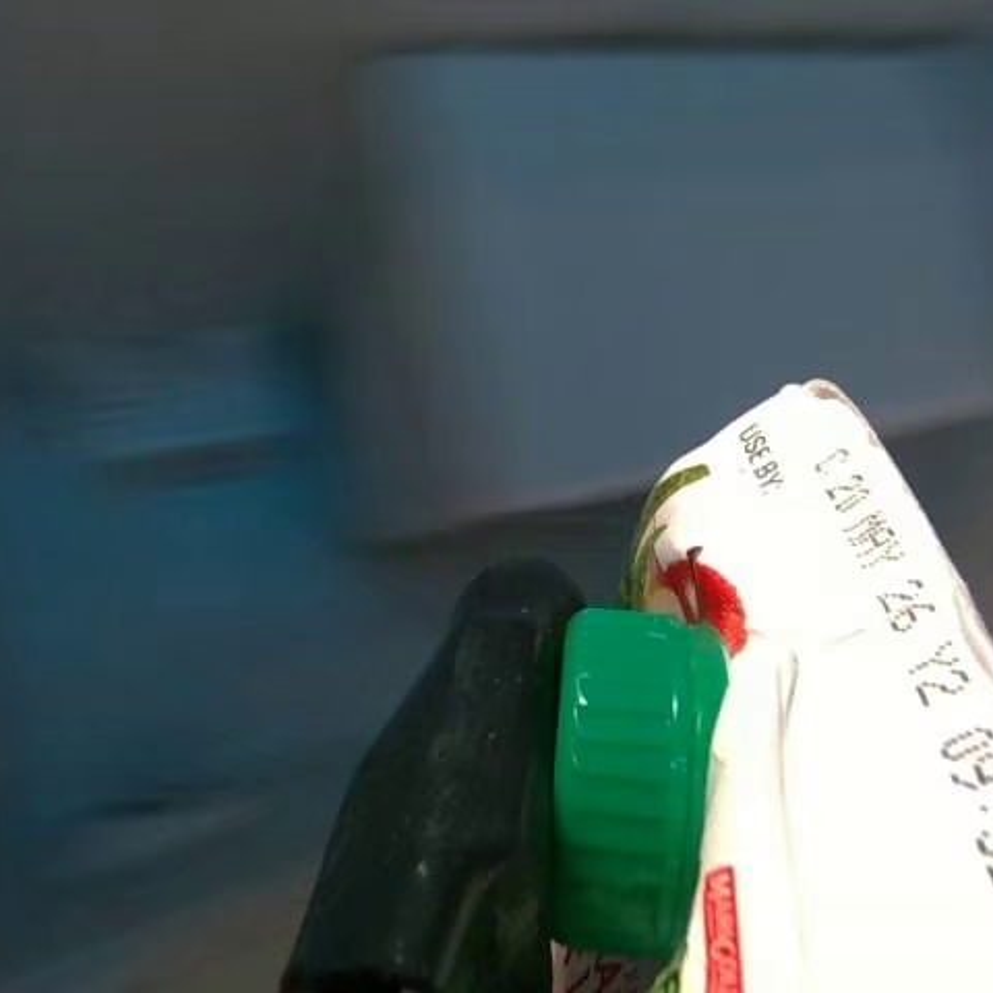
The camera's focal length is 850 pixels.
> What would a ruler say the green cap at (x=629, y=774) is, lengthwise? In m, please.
That's around 0.03 m.
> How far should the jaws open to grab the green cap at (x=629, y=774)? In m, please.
About 0.01 m, judging by the image.
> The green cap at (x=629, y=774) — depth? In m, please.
The depth is 0.06 m.
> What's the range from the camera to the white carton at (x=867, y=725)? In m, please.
Depth: 0.06 m.
